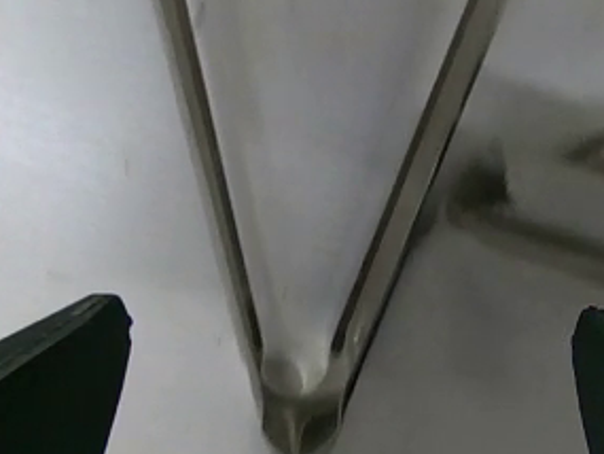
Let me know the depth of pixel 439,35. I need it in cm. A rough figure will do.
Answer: About 19 centimetres.
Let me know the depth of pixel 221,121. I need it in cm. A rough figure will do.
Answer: About 20 centimetres.
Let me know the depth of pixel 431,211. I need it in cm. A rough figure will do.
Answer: About 19 centimetres.
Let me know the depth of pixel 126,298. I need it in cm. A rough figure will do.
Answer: About 23 centimetres.
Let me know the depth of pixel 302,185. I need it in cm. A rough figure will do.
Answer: About 21 centimetres.
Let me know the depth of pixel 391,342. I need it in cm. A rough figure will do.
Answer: About 21 centimetres.
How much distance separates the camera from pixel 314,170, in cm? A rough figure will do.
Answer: It's 21 centimetres away.
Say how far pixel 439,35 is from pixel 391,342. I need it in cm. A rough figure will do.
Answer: 8 centimetres or so.
